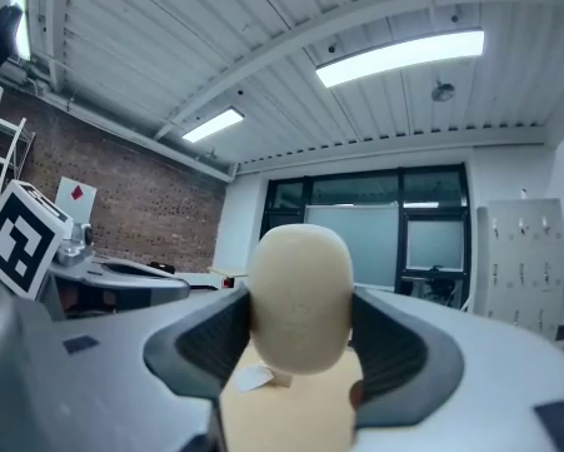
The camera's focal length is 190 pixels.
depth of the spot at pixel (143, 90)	1.84m
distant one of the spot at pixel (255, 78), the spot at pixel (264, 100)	The spot at pixel (264, 100)
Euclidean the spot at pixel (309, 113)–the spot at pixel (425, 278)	2.62m
